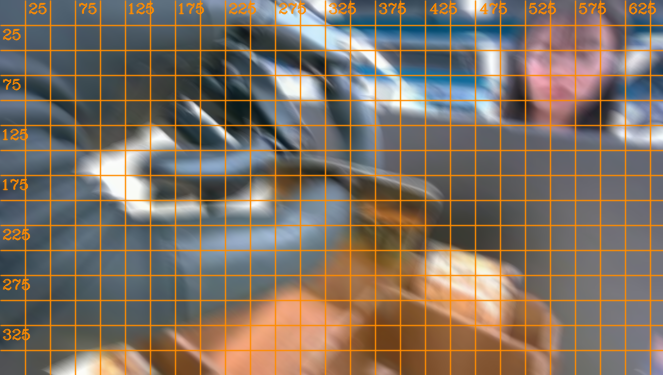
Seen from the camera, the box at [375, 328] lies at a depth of 21.0 centimeters.
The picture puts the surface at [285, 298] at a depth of 26.1 centimeters.
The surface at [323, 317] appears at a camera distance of 24.4 centimeters.
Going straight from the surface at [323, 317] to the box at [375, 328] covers 4.8 centimeters.
